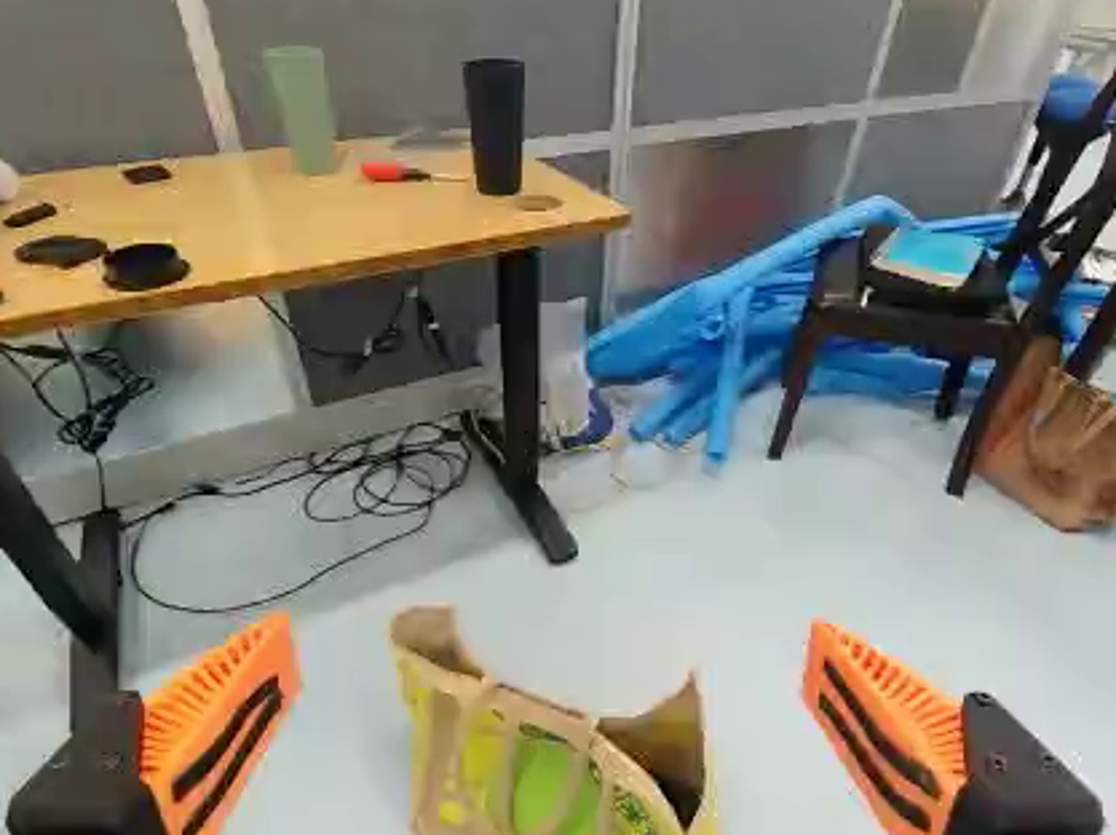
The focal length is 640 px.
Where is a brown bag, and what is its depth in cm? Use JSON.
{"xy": [1063, 448], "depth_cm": 139.7}
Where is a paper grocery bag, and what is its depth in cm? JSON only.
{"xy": [582, 806], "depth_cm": 83.0}
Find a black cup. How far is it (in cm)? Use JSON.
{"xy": [491, 78], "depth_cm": 88.4}
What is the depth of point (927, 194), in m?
2.23
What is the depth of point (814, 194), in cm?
199.1
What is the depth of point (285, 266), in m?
0.77
